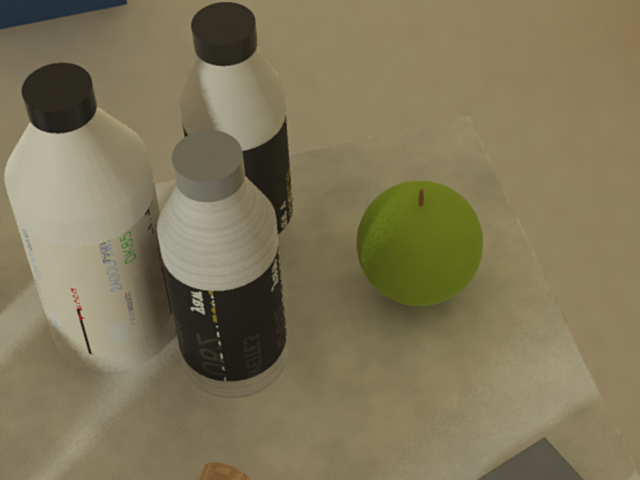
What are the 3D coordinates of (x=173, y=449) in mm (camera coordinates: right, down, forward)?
(-70, 100, 658)

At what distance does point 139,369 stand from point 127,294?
0.058 metres

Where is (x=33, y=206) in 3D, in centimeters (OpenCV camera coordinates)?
(-12.5, -1.5, 60.1)

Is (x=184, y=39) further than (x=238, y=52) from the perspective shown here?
Yes

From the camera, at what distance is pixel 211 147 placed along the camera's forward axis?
1.912ft

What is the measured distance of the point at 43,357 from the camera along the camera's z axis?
2.280 ft

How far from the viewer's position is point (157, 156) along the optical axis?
6.160 ft

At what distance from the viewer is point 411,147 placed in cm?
77.9

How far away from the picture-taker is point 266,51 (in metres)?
2.005

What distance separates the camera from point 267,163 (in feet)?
2.221

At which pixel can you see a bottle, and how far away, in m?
(89,224), 0.602 m

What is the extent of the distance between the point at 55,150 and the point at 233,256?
0.291ft

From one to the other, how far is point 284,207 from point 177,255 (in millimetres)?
124

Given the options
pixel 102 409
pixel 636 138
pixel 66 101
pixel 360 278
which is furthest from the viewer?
pixel 636 138

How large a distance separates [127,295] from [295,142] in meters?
1.251

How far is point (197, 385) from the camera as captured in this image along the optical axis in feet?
2.226

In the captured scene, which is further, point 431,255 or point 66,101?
point 431,255

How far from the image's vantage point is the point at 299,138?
6.202 ft
